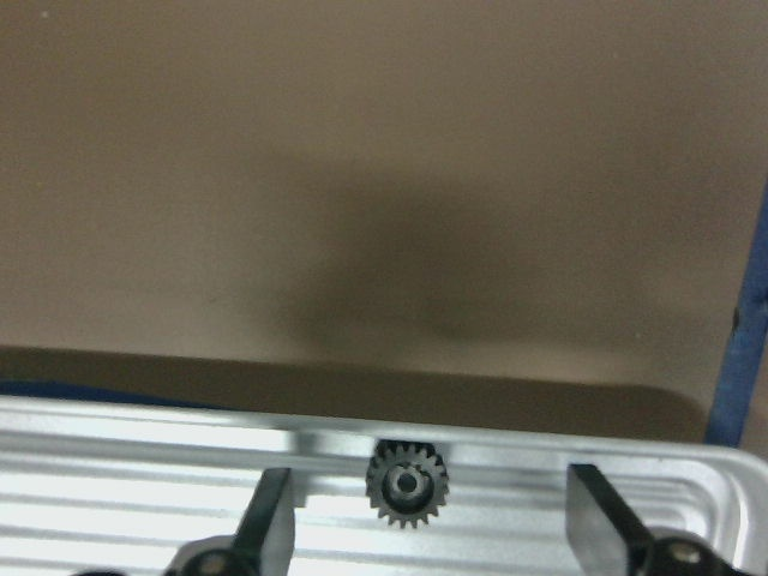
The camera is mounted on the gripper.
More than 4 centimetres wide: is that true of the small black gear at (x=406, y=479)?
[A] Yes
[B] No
B
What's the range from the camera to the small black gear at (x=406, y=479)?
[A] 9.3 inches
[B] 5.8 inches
B
